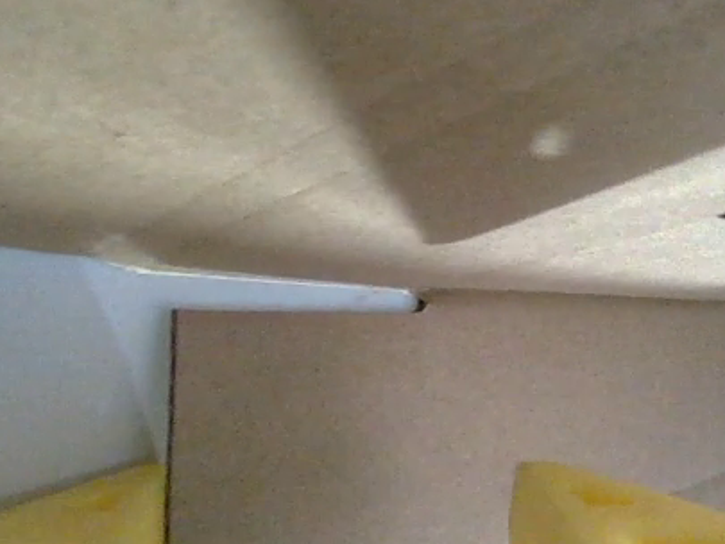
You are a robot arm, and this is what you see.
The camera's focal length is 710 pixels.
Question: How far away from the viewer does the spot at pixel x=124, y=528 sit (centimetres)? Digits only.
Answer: 7.4

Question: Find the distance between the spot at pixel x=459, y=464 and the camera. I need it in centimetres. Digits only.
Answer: 12.5

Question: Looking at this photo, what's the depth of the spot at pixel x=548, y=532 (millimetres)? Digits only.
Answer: 82

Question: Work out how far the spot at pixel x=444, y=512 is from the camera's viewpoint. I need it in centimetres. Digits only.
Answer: 12.3

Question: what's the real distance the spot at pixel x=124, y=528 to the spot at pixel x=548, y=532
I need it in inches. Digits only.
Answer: 1.8

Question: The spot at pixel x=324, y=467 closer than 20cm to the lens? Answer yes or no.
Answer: yes

